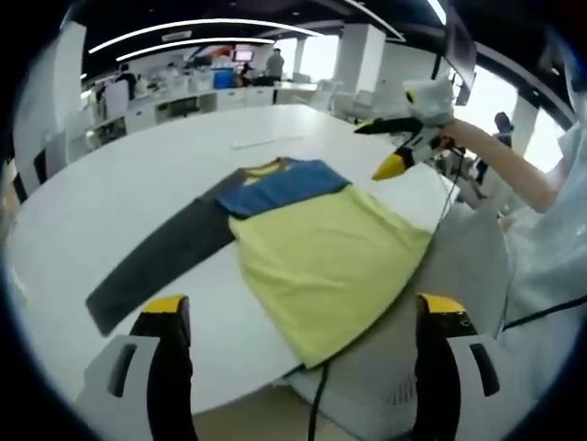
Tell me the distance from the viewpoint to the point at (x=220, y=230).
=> 32.4 cm.
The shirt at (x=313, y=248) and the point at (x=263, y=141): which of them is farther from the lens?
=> The point at (x=263, y=141).
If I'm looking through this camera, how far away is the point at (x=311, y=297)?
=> 25.6 cm.
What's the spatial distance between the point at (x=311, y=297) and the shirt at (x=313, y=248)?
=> 9.0 cm.
